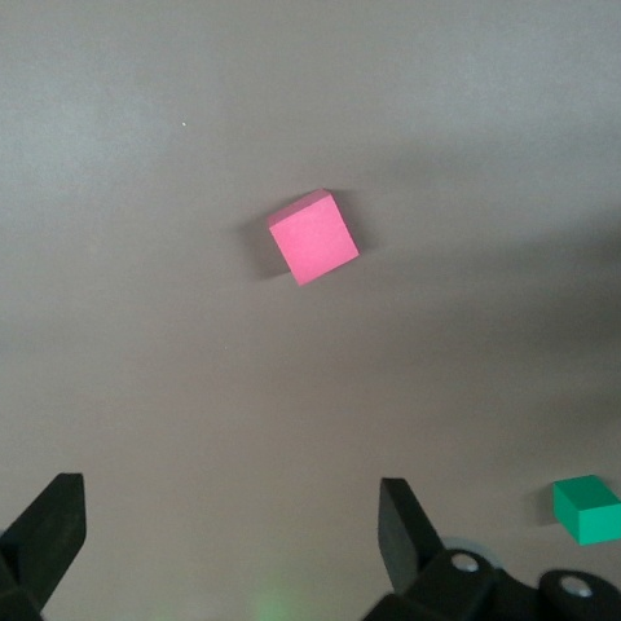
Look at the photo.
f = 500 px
**Question:** What's the distance between the gripper's fingertips and the pink foam cube?
**Answer:** About 30.2 cm

